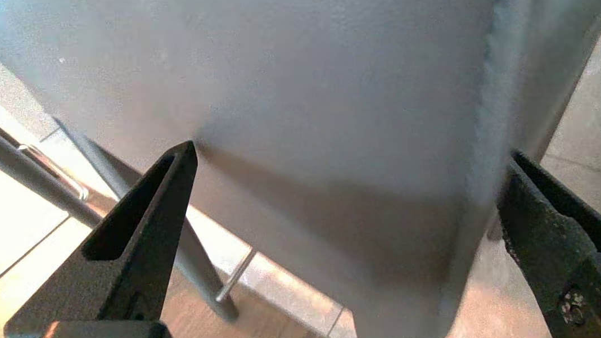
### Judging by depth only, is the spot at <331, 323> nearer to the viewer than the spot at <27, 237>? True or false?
True

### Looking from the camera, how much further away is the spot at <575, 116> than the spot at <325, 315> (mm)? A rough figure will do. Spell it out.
Two hundred ten millimetres

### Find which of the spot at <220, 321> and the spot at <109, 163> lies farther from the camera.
The spot at <220, 321>

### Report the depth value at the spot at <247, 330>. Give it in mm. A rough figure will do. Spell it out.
Seven hundred twenty-two millimetres

